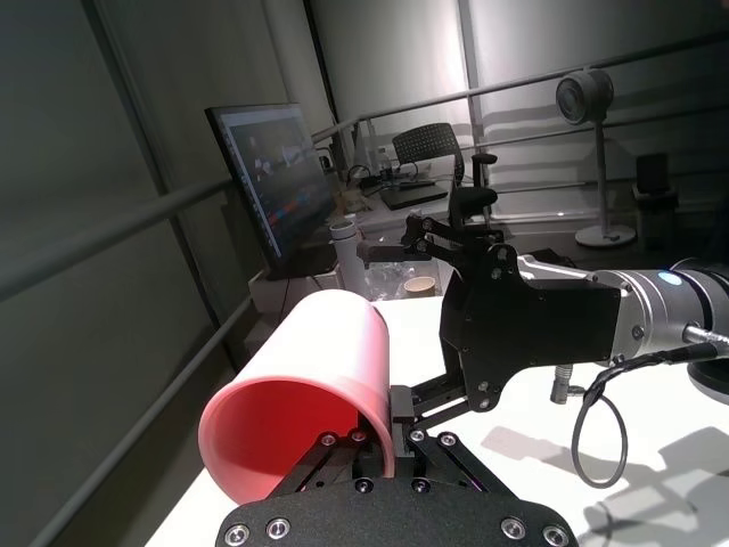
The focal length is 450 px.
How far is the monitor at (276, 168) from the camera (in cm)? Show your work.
Real size ≈ 36.1 cm
Endpoints: (251, 106), (305, 238)
Apparent size = √((305 - 251)² + (238 - 106)²) = 143 px
Distance = focal length × real size / apparent size = 450 × 36.1 / 143 = 113.6 cm
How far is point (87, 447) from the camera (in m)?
0.914
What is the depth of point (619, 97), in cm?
256.8
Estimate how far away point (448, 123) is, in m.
2.841
